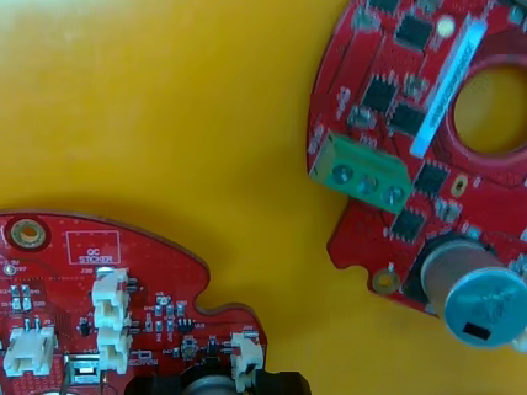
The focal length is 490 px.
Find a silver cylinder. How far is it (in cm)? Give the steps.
Location: (472, 293)
Edge pixels: (446, 323), (504, 265)
Size in the image = √((504 - 446)² + (323 - 265)²) = 82 px
Actual size ≈ 1.5 cm
Distance from the camera = focal length · actual size / size in the image = 490 · 1.5 / 82 = 9.0 cm
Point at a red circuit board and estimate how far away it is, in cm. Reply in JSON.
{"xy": [58, 279], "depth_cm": 9.7}
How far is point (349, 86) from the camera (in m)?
0.097
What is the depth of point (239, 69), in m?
0.097
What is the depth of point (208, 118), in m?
0.099
